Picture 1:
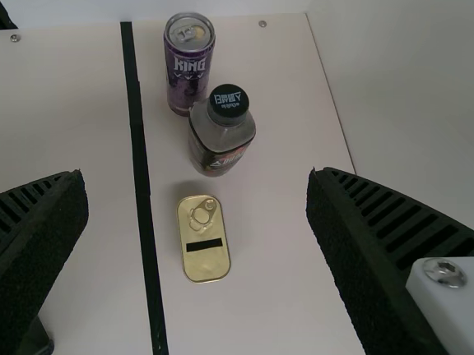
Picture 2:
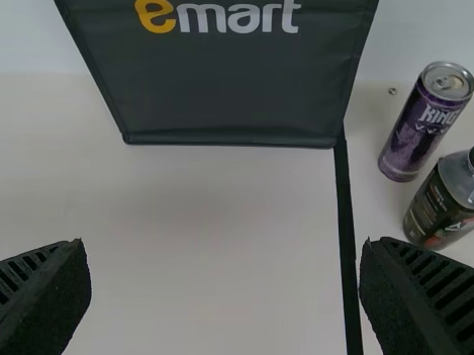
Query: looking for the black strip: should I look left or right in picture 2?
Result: right
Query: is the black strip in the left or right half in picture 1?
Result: left
